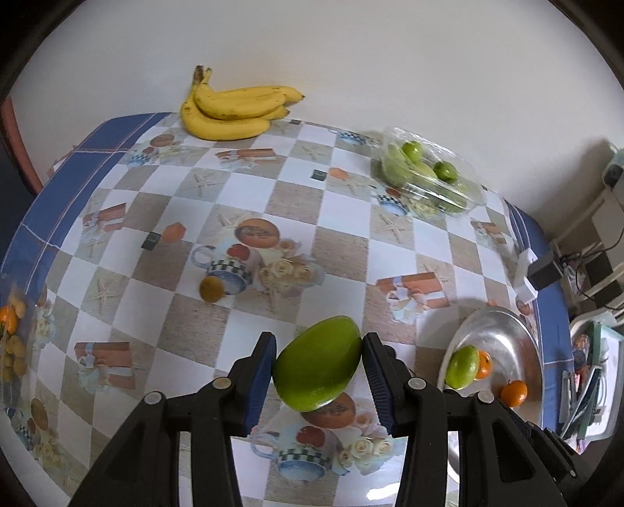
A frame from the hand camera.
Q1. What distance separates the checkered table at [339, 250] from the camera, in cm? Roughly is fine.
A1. 28

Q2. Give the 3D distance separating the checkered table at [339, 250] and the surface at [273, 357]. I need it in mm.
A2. 185

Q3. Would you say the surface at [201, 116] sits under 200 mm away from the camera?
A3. Nope.

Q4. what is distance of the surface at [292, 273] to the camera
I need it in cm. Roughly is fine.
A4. 25

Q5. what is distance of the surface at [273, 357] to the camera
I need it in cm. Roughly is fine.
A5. 11

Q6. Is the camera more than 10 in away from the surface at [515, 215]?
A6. Yep.

